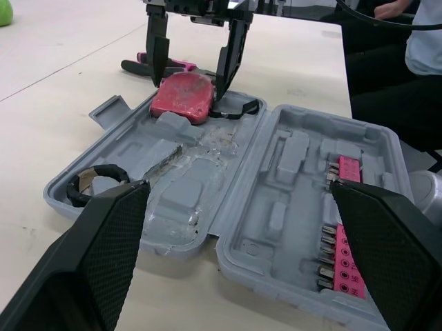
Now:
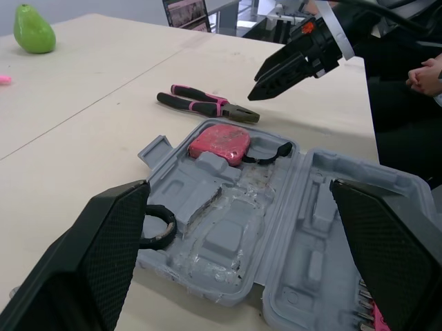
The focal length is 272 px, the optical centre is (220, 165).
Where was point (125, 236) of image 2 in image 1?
on the gripper
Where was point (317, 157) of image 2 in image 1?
[284, 113]
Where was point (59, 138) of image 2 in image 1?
[10, 108]
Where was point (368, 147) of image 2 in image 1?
[340, 106]
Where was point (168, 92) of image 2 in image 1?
[134, 60]
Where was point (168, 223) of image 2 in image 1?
[119, 182]
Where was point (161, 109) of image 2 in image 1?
[126, 78]
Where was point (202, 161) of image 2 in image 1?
[161, 122]
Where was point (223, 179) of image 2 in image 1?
[184, 139]
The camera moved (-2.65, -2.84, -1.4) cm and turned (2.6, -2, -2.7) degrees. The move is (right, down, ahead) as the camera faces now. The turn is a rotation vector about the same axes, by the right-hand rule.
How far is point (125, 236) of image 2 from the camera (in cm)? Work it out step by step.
Match in image 1: it moves with the camera, so can't triangulate
Depth ≈ 7.9 cm
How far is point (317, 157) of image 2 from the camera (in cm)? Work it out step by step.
Match in image 1: (284, 113)
Lens distortion: small
Without the rotation = (284, 113) rotated by (-2.6, 2, 2.7) degrees = (296, 129)
Disparity in y = 129 − 157 = -28 px
Pixels from centre = 129 − 165 = -36 px
Depth = (focal length × move down − pixels from centre × move ahead) ÷ disparity = (272 × (-2.84) − (-36) × (-1.4)) ÷ (-28) = (-772.48 − 50.4) ÷ (-28) = -822.88 ÷ (-28) = 29.4 cm
